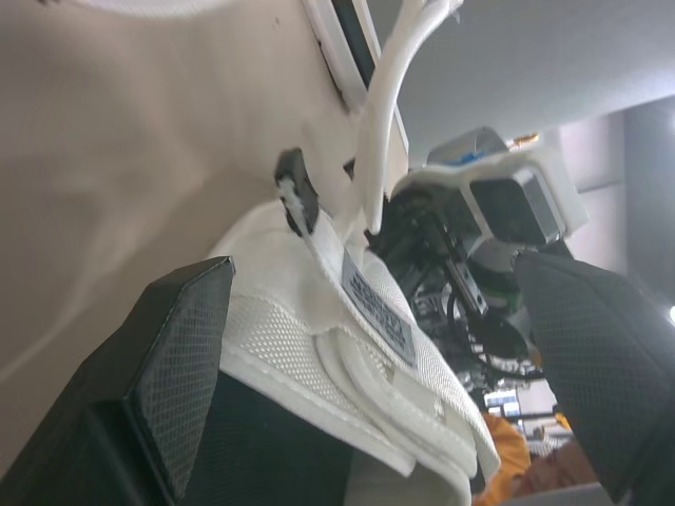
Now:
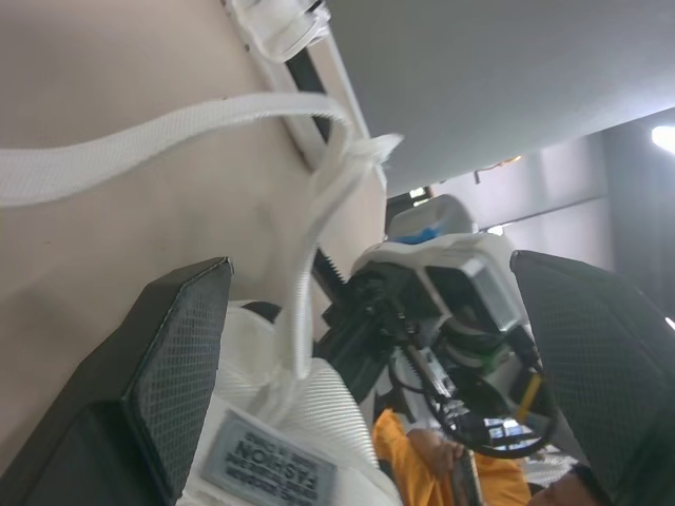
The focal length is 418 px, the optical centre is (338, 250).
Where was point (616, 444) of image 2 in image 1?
on the gripper
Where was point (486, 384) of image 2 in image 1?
[509, 325]
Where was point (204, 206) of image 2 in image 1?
[261, 108]
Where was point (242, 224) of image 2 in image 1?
[291, 136]
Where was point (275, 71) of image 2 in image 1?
[320, 1]
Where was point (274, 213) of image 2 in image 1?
[316, 137]
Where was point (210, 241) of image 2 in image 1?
[267, 142]
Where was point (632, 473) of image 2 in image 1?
on the gripper
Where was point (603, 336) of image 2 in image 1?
on the gripper
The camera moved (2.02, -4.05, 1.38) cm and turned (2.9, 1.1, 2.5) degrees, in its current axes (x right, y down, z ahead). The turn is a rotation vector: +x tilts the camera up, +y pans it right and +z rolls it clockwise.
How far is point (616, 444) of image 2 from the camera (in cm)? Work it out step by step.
In image 1: it moves with the camera, so can't triangulate
Estimated depth ≈ 6.6 cm
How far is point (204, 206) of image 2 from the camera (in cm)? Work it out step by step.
In image 1: (261, 108)
Lens distortion: small
With the camera's turn undone = (261, 108) rotated by (-2.9, -1.1, -2.5) degrees = (248, 134)
Disparity in y = 134 − 206 = -72 px
Pixels from centre = 134 − 250 = -116 px
Depth = (focal length × move down − pixels from centre × move ahead) / disparity = (418 × (-4.05) − (-116) × 1.38) / (-72) = (-1692.9 − (-160.08)) / (-72) = -1532.82 / (-72) = 21.3 cm
